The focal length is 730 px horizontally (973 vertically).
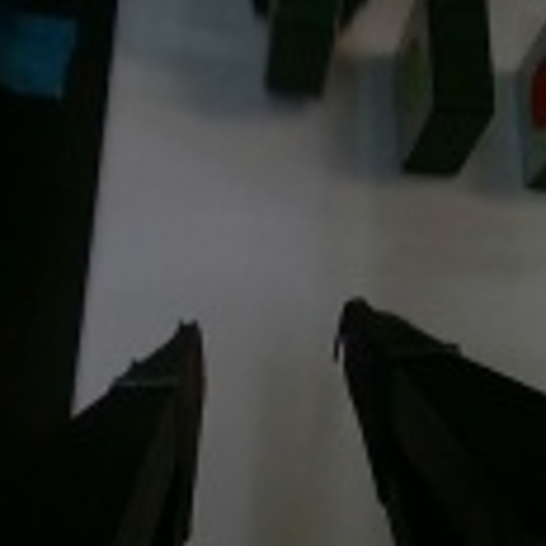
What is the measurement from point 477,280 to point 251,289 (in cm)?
7.1

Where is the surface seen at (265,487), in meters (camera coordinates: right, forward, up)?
(-0.002, 0.208, -0.045)

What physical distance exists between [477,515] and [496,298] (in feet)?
0.49

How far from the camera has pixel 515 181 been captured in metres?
0.24

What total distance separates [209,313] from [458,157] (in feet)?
0.28

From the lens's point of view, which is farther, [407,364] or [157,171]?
[157,171]

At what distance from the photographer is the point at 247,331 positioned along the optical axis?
218 mm

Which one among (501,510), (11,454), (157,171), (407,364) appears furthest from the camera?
(157,171)

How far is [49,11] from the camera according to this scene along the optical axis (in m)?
0.24

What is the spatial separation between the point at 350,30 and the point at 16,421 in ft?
0.47

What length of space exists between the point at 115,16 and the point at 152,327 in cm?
8.2

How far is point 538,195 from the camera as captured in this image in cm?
23.8

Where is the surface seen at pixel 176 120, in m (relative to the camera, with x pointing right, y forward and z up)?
(-0.031, 0.232, 0.037)

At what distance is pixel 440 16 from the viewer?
0.21m

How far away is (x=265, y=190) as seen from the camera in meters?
0.23

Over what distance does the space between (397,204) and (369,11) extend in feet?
0.18

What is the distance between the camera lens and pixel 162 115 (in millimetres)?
232

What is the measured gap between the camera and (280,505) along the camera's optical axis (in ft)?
0.68

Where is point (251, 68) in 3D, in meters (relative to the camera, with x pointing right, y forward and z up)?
(-0.007, 0.239, 0.051)

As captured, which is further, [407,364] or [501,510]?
[407,364]

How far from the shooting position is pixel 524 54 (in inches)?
9.87

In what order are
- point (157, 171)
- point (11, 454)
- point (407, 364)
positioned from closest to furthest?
point (407, 364)
point (11, 454)
point (157, 171)
